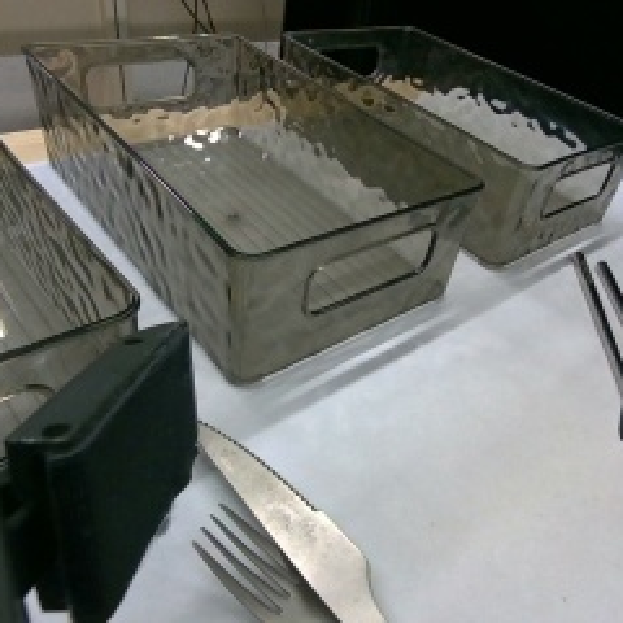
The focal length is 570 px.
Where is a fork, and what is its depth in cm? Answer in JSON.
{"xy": [268, 587], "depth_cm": 19.5}
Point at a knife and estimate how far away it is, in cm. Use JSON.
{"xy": [325, 554], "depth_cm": 20.0}
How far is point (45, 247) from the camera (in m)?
0.256
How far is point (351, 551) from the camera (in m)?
0.201
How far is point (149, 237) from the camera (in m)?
0.283
